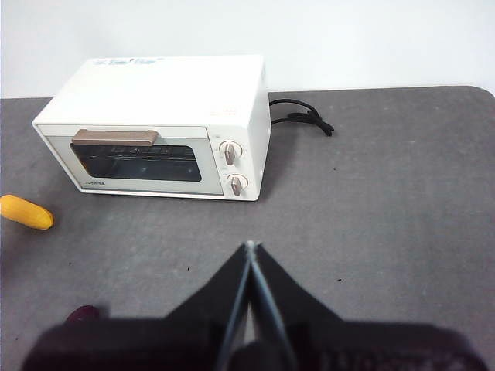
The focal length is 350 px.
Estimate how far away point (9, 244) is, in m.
0.649
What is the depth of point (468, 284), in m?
0.525
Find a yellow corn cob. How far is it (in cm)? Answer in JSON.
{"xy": [16, 209], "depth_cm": 64.9}
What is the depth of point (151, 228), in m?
0.648
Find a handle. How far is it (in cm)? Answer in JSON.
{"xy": [85, 137], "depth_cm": 54.6}
